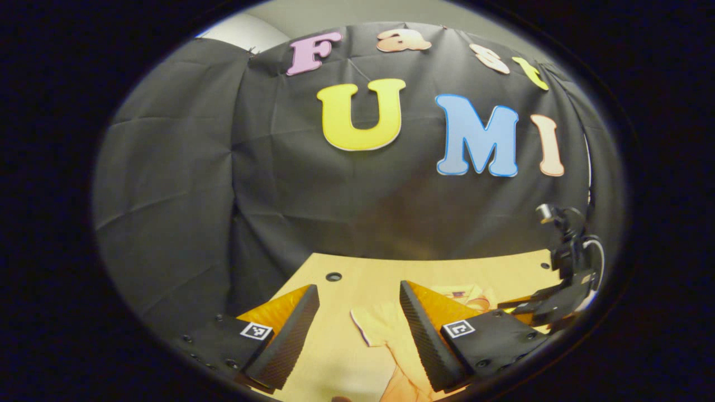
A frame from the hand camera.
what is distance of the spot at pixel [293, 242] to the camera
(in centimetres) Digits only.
75.8
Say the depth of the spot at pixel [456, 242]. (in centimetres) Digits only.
62.6
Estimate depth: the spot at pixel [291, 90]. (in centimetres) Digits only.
61.9
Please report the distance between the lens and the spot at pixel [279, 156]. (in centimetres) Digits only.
68.7
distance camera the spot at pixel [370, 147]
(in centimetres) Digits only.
62.0
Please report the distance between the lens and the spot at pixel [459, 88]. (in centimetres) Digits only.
46.1
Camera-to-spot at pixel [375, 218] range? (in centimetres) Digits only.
67.8
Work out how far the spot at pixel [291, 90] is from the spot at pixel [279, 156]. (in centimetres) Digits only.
37.3
